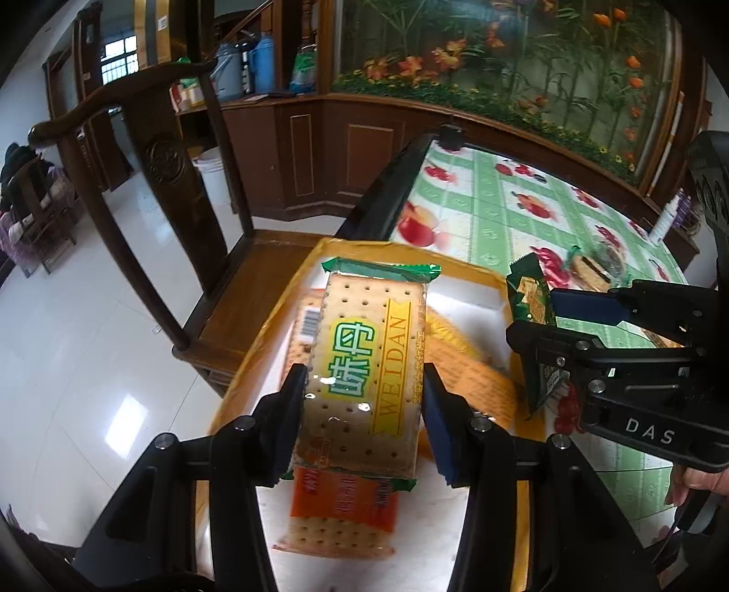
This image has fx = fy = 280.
1. Give me the range from the camera to the spot at pixel x=241, y=252.
The depth is 68.2 cm.
2. How much distance separates the camera from the spot at pixel x=508, y=390?
Its depth is about 16.4 cm.
3. Which object lies further away from the lens, the spot at pixel x=483, y=79 or the spot at pixel x=363, y=451?
The spot at pixel x=483, y=79 is farther.
